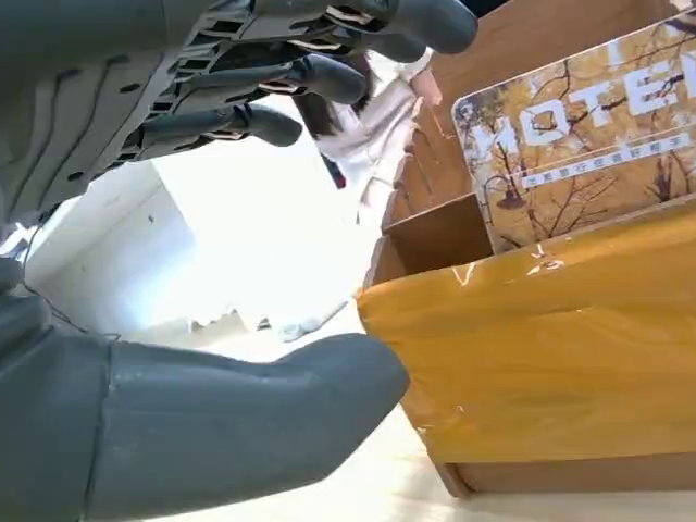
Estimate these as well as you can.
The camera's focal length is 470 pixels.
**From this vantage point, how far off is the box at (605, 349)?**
10.3 cm

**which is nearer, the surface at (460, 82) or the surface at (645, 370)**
the surface at (645, 370)

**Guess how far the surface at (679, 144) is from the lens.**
8.9 cm

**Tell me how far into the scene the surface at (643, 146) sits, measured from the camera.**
9.2 cm

